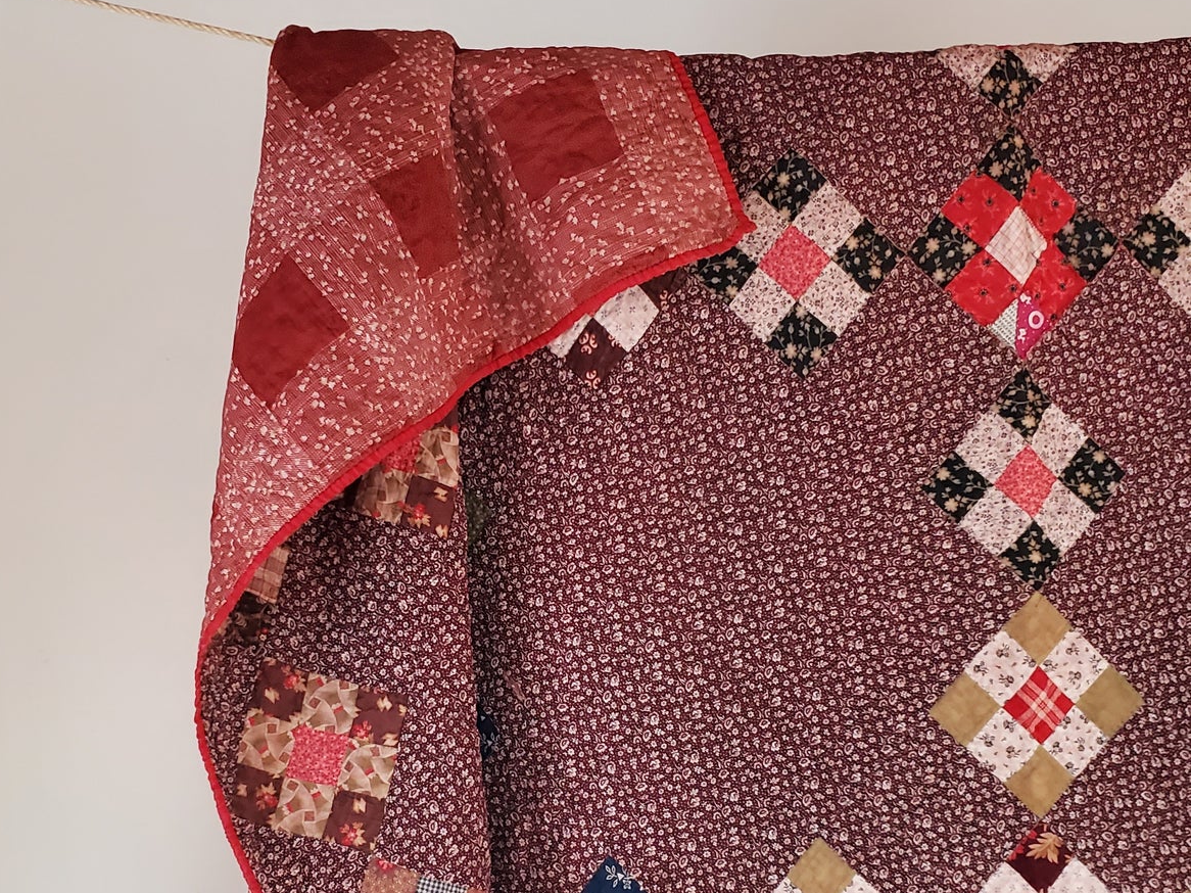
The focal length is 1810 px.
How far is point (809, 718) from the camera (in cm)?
122.1
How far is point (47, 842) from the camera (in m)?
1.535
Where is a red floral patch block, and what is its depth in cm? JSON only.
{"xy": [1012, 246], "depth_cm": 122.1}
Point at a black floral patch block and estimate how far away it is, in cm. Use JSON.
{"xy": [1025, 481], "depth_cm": 122.5}
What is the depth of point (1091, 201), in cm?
122.2
